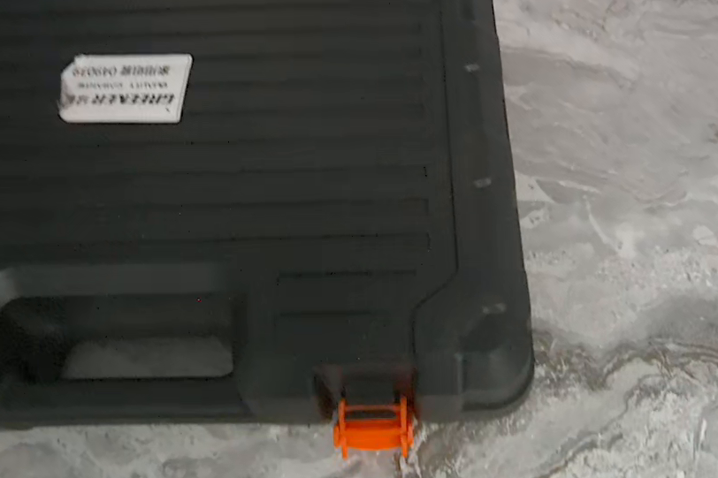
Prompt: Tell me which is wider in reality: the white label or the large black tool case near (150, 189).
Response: large black tool case

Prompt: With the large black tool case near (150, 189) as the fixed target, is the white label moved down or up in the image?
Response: down

